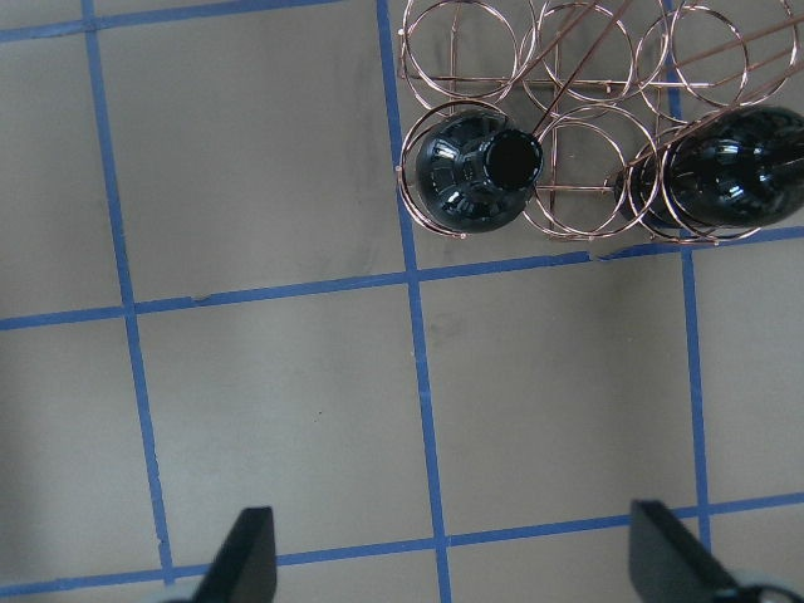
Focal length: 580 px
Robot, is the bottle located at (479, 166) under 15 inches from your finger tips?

Yes.

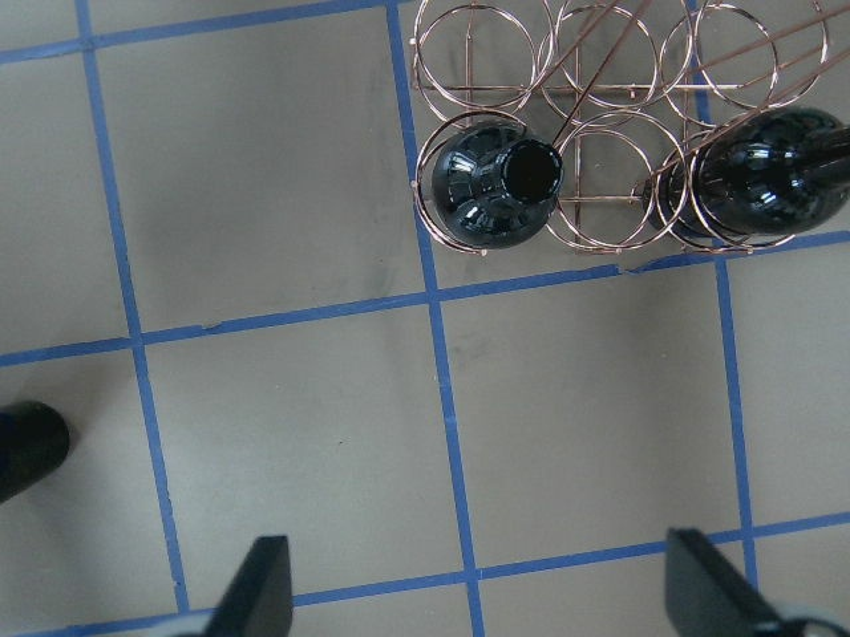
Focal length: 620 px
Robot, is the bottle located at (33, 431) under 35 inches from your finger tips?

Yes.

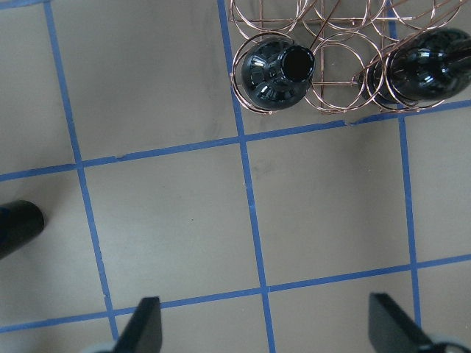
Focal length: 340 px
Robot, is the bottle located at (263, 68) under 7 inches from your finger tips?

No.

